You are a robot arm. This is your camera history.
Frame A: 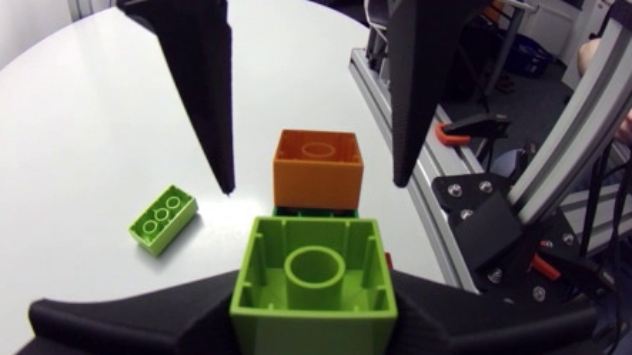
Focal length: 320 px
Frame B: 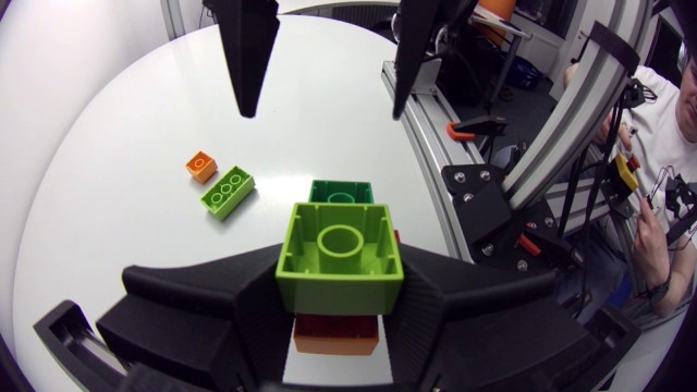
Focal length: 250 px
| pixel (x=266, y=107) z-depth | 39 cm |
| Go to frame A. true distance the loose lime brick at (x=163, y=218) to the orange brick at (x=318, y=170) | 21 cm |
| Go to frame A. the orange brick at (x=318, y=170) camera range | 12 cm |
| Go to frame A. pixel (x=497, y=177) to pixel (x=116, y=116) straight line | 48 cm |
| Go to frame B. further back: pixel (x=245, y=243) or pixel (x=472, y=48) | Pixel (x=472, y=48) |
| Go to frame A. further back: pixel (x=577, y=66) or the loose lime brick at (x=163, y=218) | Pixel (x=577, y=66) |
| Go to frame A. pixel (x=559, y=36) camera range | 231 cm |
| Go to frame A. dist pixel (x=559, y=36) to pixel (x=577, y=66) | 36 cm |
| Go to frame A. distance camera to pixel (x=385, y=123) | 39 cm |
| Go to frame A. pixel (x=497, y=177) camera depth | 30 cm |
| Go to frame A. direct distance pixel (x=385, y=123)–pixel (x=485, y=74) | 181 cm |
